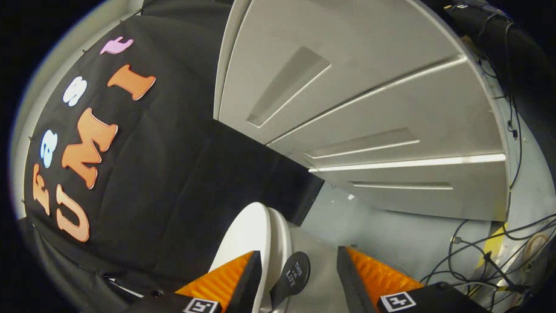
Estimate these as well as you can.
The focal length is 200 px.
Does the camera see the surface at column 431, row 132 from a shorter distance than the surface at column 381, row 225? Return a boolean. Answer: True
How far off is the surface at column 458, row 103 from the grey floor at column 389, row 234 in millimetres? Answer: 692
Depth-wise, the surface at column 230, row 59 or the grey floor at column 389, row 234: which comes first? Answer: surface at column 230, row 59
